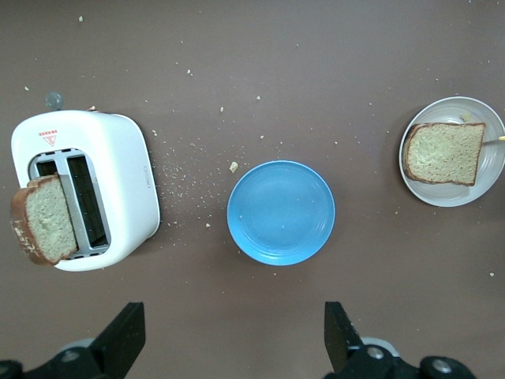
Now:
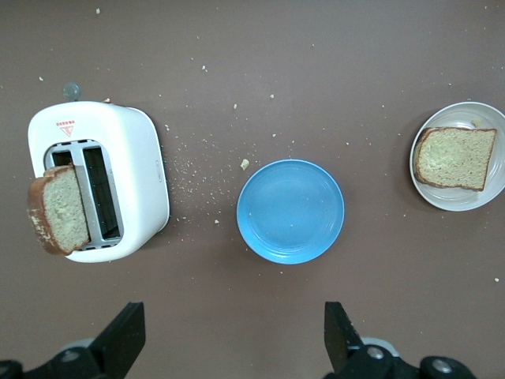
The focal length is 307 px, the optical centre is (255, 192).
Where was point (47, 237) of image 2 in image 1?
[32, 248]
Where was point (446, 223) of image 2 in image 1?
[438, 219]
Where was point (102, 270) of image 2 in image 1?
[95, 277]
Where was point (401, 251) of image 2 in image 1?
[394, 249]
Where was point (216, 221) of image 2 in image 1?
[207, 225]
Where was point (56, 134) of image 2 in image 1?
[39, 144]
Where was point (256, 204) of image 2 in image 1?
[247, 206]
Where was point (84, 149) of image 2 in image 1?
[69, 158]
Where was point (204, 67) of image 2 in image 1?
[189, 71]
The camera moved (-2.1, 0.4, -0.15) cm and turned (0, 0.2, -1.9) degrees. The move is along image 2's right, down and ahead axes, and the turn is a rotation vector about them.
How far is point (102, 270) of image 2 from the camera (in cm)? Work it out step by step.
Match in image 1: (95, 277)
Lens distortion: small
Corrected for the turn = (95, 277) rotated by (0, -0.2, 1.9) degrees = (91, 272)
Parallax in x = 91 − 102 = -11 px
Pixels from centre = 91 − 255 = -164 px
Depth = (focal length × move right − pixels from centre × move ahead) ÷ parallax = (307 × (-2.1) − (-164) × (-0.15)) ÷ (-11) = (-644.7 − 24.6) ÷ (-11) = -669.3 ÷ (-11) = 60.8 cm
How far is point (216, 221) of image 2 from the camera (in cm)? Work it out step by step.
Match in image 1: (207, 225)
Lens distortion: small
Corrected for the turn = (207, 225) rotated by (0, -0.2, 1.9) degrees = (205, 223)
Parallax in x = 205 − 216 = -11 px
Pixels from centre = 205 − 255 = -50 px
Depth = (focal length × move right − pixels from centre × move ahead) ÷ parallax = (307 × (-2.1) − (-50) × (-0.15)) ÷ (-11) = (-644.7 − 7.5) ÷ (-11) = -652.2 ÷ (-11) = 59.3 cm
